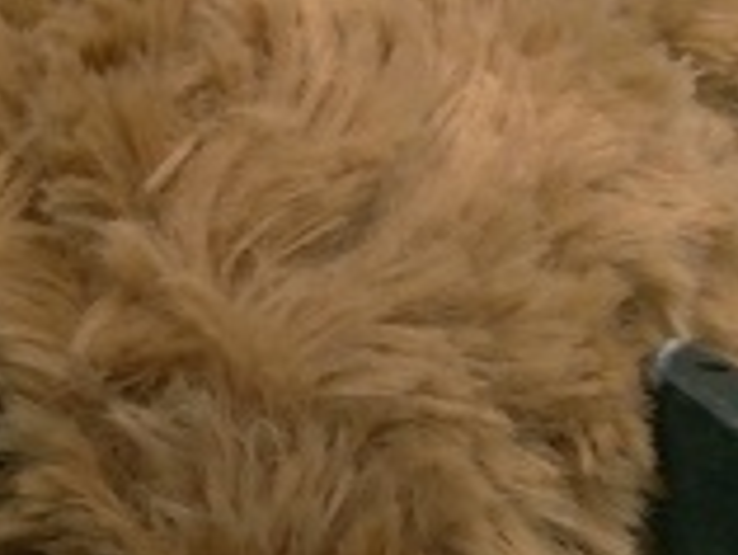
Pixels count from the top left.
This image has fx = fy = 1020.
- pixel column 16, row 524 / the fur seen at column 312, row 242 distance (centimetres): 3.1
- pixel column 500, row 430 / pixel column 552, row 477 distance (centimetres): 0.6
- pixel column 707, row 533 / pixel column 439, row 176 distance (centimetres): 3.4
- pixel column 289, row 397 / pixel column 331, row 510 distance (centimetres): 0.9
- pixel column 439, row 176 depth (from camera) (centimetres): 8.4
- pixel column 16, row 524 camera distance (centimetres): 7.3
